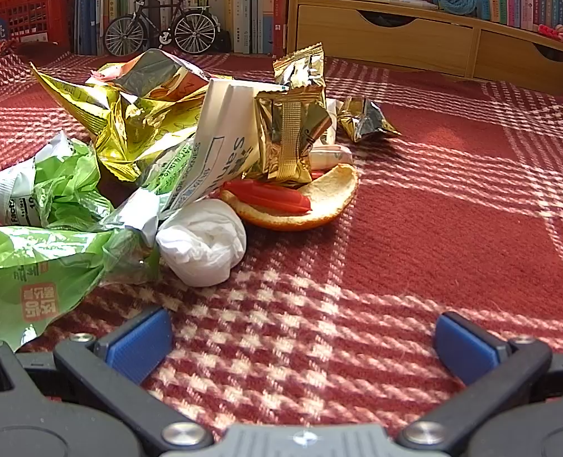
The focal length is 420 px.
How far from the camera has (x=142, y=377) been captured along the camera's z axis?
0.109 metres

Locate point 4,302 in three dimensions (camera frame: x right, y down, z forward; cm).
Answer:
(-9.4, 2.6, 11.7)

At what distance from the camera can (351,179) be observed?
208 mm

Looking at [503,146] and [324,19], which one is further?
[324,19]

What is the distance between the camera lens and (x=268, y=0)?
0.537 metres

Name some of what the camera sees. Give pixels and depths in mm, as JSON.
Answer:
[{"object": "orange peel", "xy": [333, 192], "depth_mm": 209}, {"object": "white paper bag", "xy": [226, 137], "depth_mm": 143}, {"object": "white tissue wad", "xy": [204, 244], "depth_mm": 142}]

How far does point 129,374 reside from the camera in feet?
0.326

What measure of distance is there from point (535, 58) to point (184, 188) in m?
0.536

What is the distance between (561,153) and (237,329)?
12.69 inches

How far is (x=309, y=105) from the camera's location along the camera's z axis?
0.185 m

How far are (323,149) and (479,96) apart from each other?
297mm

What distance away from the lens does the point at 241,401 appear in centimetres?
12.9

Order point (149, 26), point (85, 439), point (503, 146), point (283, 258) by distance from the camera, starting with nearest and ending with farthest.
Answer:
point (85, 439)
point (283, 258)
point (503, 146)
point (149, 26)

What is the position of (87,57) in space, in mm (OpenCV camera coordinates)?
(-302, -258, 550)

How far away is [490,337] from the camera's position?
0.328 ft

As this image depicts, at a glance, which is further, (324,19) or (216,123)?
(324,19)

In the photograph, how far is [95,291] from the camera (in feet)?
0.535
